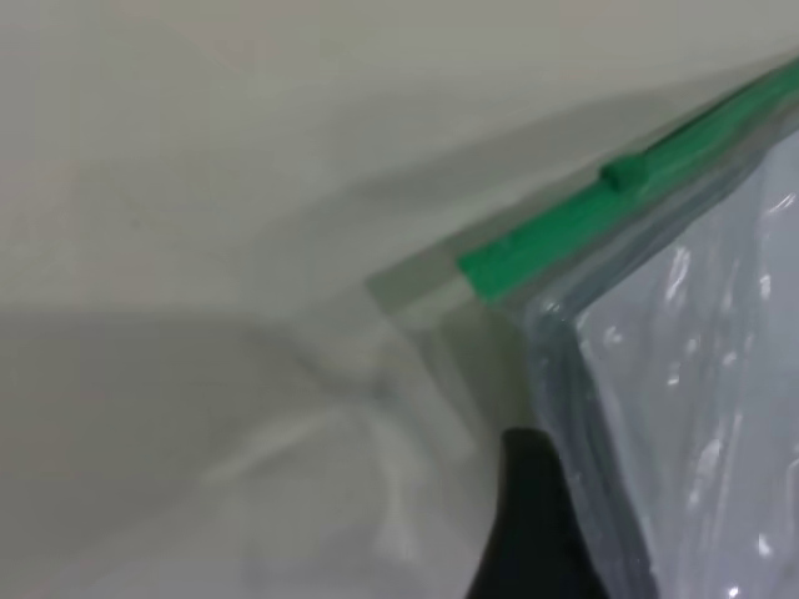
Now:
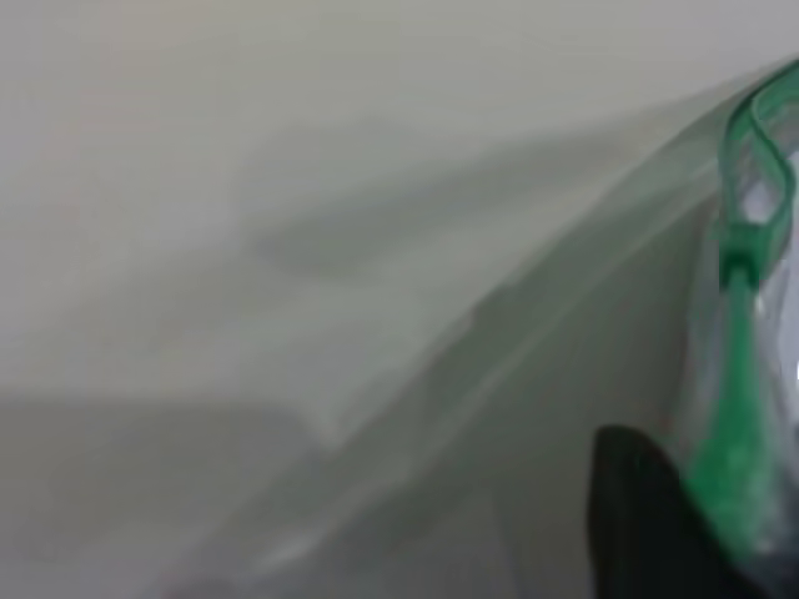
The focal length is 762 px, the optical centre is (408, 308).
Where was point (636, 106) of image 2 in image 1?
[703, 64]
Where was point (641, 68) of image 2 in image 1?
[710, 33]
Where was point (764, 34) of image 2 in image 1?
out of view
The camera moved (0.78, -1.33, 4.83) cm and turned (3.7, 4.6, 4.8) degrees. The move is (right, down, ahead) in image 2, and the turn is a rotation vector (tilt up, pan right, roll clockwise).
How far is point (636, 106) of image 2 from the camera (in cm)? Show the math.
Same point in image 1: (703, 64)
Lens distortion: small
Without the rotation = (703, 64) rotated by (-3.7, -4.6, -4.8) degrees = (612, 103)
Parallax in x = 612 - 636 = -24 px
Pixels from centre = 612 - 408 = 204 px
Depth = (focal length * move right - pixels from centre * move ahead) / parallax = (762 * 0.78 - 204 * 4.83) / (-24) = (594.36 - 985.32) / (-24) = -390.96 / (-24) = 16.3 cm
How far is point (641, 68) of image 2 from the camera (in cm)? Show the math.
Same point in image 1: (710, 33)
Lens distortion: small
Without the rotation = (710, 33) rotated by (-3.7, -4.6, -4.8) degrees = (615, 73)
Parallax in x = 615 - 641 = -26 px
Pixels from centre = 615 - 408 = 207 px
Depth = (focal length * move right - pixels from centre * move ahead) / parallax = (762 * 0.78 - 207 * 4.83) / (-26) = (594.36 - 999.81) / (-26) = -405.45 / (-26) = 15.6 cm
